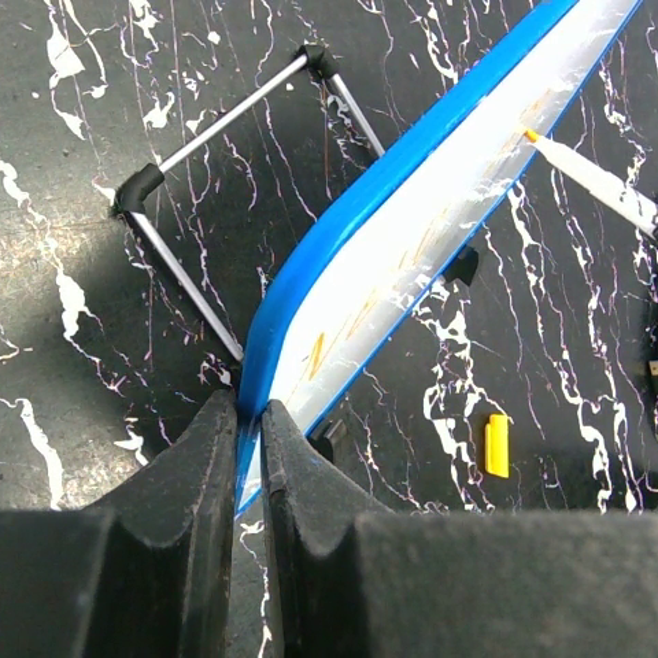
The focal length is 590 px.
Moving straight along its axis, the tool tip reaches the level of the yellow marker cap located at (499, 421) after 12.9 cm.
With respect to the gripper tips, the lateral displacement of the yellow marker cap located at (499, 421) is 16.7 cm right.
